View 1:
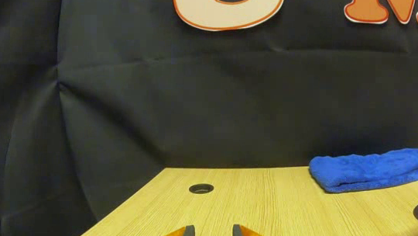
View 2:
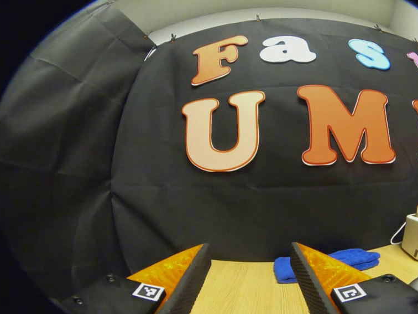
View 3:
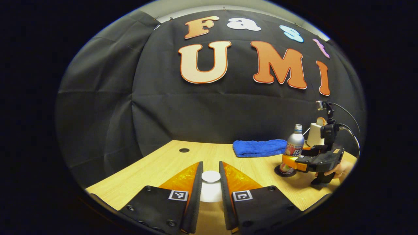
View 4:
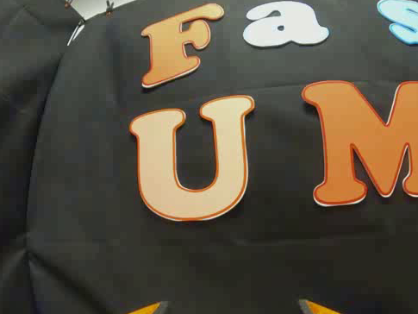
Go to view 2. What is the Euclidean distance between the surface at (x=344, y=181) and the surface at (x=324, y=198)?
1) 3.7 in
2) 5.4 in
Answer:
1
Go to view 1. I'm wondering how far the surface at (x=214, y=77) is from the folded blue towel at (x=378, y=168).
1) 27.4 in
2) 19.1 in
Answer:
2
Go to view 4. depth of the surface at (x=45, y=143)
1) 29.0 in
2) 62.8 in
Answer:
1
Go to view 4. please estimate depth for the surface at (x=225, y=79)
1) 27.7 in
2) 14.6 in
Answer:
1
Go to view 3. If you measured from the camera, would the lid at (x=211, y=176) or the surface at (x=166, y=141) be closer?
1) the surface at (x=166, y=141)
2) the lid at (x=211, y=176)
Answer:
2
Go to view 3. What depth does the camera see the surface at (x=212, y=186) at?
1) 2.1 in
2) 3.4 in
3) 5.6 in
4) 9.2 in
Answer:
2
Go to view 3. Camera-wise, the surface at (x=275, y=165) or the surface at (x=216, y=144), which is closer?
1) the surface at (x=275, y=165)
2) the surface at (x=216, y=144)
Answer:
1
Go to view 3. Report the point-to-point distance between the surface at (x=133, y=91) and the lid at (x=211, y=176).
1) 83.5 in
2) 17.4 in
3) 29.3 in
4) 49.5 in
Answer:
3
